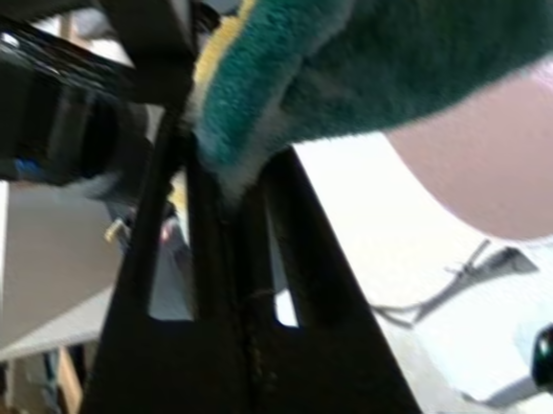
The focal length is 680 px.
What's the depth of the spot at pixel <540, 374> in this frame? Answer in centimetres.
106.9 cm
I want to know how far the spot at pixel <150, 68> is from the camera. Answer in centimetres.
17.9 cm
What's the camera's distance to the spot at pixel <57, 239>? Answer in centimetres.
161.8 cm
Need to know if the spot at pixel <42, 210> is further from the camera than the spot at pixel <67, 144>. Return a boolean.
True
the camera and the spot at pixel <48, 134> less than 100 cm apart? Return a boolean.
True
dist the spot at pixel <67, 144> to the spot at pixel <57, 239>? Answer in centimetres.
126.2 cm
